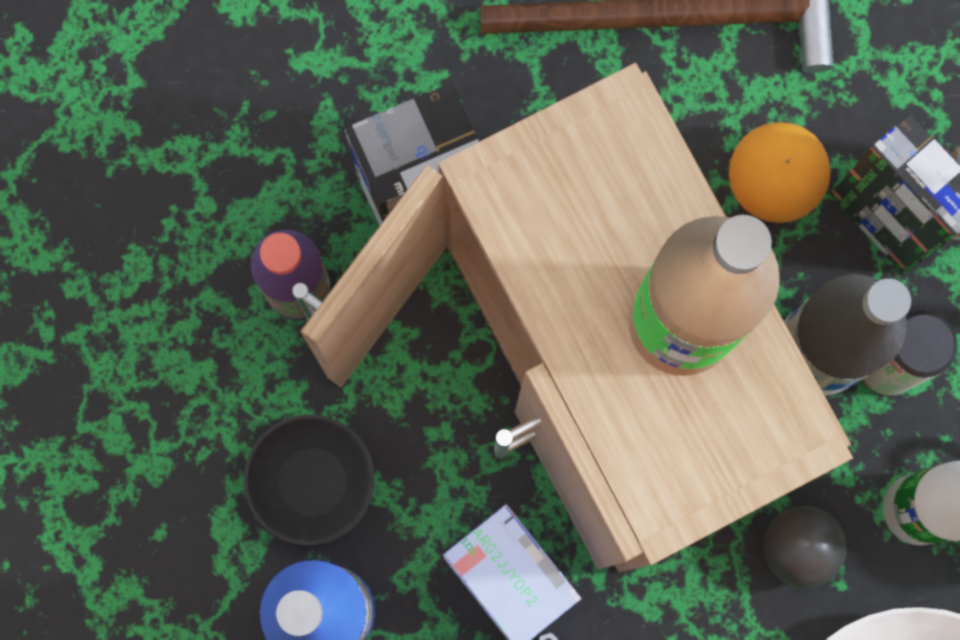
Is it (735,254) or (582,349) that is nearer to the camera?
(735,254)

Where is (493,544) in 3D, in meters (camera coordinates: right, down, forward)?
(0.010, 0.170, 1.464)

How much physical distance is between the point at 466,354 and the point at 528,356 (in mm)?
55

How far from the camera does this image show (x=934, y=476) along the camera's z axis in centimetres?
148.1

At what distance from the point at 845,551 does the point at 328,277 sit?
48.1 cm

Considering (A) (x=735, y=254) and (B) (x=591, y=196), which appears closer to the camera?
(A) (x=735, y=254)

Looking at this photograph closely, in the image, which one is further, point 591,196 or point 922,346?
point 922,346

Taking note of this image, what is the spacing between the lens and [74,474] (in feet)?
5.315

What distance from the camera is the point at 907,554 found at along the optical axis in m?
1.616

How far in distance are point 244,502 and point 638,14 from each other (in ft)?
1.748

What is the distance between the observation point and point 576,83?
1.673 metres

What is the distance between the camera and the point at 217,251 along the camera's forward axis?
1649 mm

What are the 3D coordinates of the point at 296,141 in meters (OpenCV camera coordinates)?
(-0.158, -0.153, 1.664)

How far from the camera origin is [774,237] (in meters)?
1.655

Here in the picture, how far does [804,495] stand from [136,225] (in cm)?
61.0

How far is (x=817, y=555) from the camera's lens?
5.086ft

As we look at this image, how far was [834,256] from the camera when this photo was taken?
165.3cm
